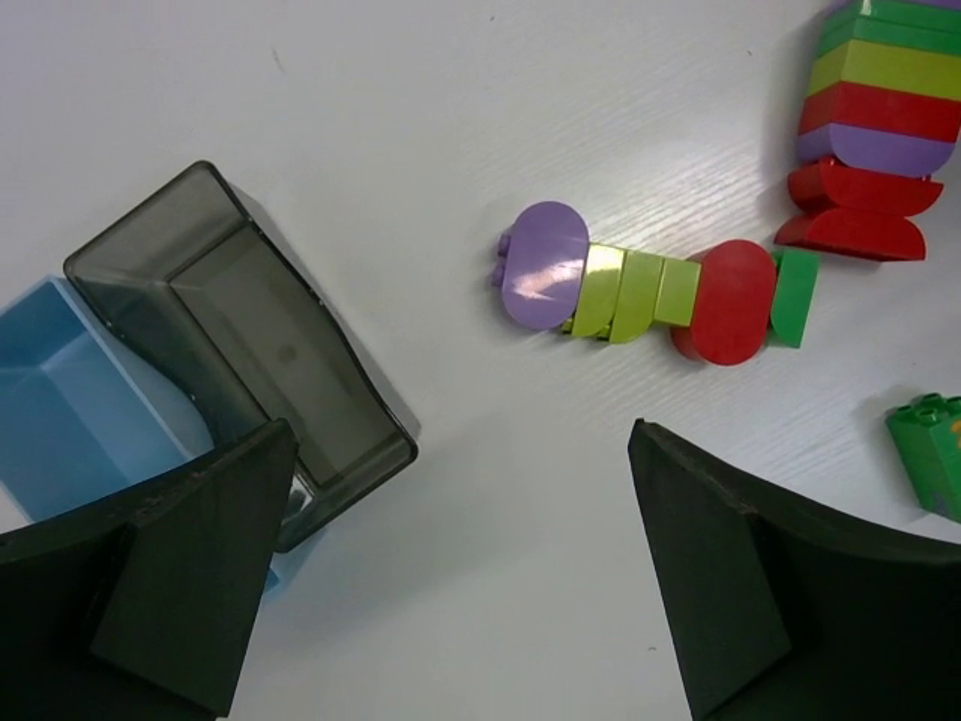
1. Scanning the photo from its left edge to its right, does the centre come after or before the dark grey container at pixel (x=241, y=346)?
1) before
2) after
2)
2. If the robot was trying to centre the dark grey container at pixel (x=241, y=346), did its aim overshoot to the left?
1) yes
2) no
2)
